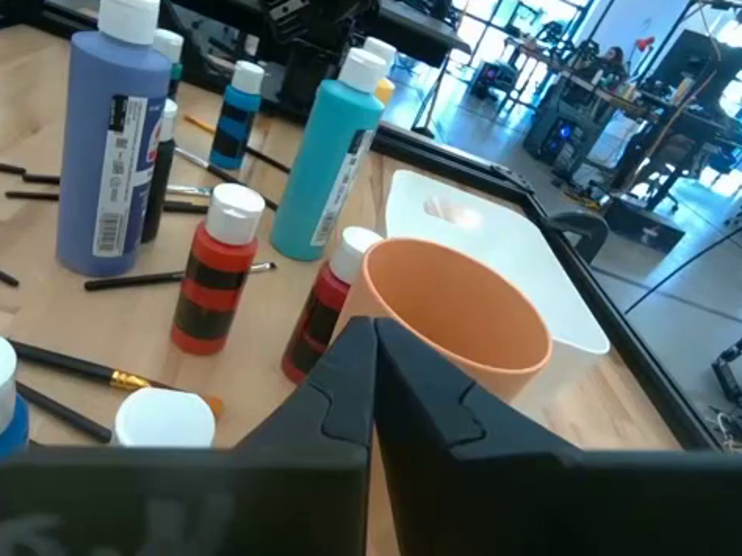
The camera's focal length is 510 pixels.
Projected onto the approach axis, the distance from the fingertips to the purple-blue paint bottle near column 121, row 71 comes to 17 centimeters.
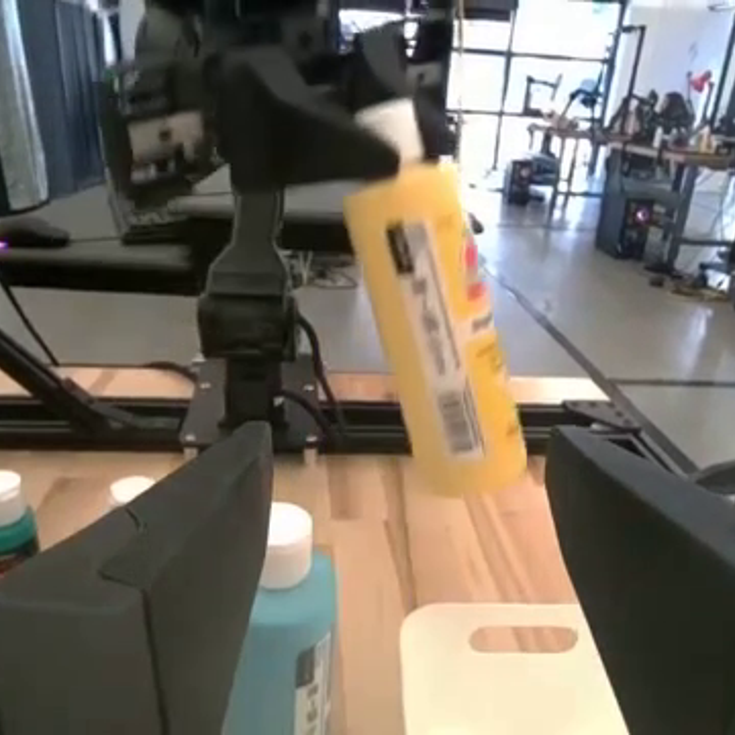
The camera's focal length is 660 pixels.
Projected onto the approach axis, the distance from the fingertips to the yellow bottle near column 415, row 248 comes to 7 centimeters.
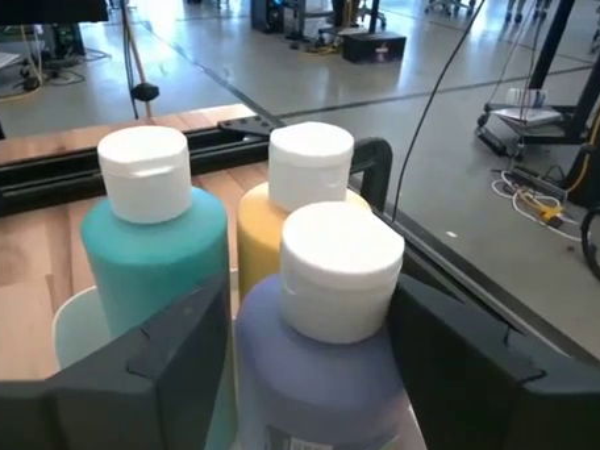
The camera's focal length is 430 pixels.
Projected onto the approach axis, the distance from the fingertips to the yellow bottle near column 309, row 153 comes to 4 centimeters.
